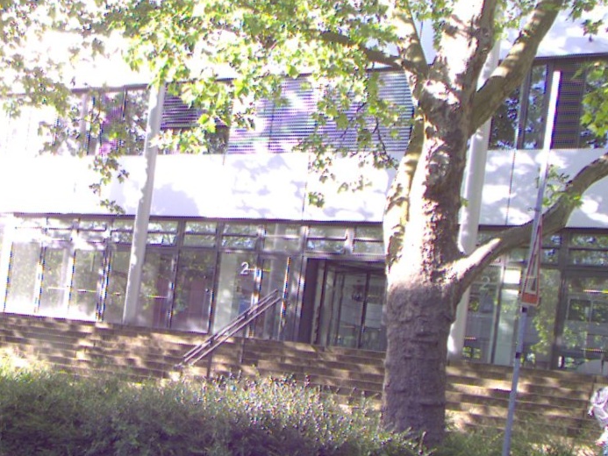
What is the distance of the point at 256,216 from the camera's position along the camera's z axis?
77.4ft

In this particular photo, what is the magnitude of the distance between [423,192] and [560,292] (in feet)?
68.6

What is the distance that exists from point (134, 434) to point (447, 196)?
397 centimetres

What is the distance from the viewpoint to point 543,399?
15198mm

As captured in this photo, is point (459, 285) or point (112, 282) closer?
point (459, 285)

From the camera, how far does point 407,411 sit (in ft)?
28.9

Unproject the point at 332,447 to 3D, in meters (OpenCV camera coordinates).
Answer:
(0.28, 2.05, 8.41)

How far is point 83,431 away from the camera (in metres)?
9.63

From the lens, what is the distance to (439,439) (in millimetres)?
8818

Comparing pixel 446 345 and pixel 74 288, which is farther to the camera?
pixel 74 288

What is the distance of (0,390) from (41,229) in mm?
16525

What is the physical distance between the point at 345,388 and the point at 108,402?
7.02 m

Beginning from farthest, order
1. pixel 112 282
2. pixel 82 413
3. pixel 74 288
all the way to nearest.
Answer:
pixel 112 282, pixel 74 288, pixel 82 413

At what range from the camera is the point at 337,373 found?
16.7 m

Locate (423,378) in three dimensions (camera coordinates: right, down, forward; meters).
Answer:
(1.17, 1.44, 8.82)

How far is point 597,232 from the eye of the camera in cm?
2069

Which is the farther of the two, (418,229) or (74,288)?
(74,288)

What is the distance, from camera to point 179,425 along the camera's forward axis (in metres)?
9.44

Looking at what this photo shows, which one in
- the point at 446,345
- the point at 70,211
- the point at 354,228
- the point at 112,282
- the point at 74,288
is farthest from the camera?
the point at 112,282

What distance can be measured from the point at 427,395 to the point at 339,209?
555 inches

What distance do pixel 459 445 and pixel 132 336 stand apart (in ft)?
38.2

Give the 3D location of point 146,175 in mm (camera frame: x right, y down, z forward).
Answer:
(-3701, -1199, 20505)

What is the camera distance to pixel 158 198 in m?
24.8
